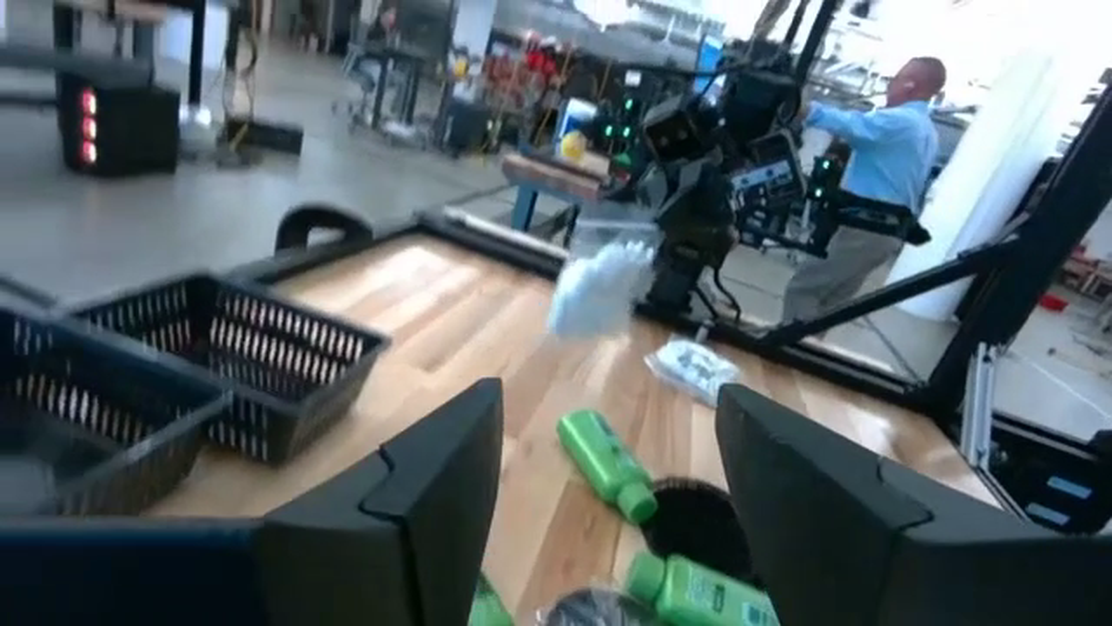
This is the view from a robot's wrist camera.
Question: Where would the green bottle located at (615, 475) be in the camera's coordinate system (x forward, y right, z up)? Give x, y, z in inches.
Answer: (14.9, 1.5, -4.2)

